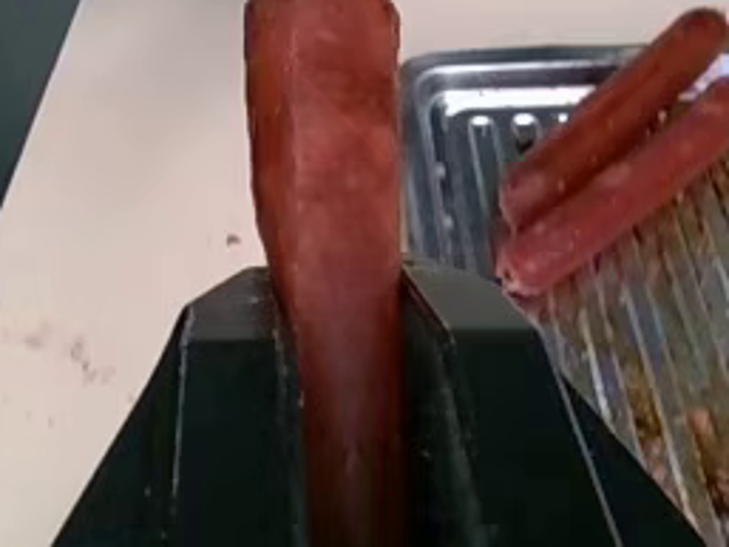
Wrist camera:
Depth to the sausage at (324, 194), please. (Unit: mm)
It's roughly 85 millimeters from the lens.
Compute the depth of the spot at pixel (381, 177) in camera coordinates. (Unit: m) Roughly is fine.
Roughly 0.09 meters from the viewpoint.
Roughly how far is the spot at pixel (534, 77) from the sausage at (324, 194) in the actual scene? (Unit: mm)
My estimate is 224 millimeters.
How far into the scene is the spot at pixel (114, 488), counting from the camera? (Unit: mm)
66 millimeters, roughly.
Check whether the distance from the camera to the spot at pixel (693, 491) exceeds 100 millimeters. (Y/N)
Y
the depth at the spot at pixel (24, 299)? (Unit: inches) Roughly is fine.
11 inches from the camera.
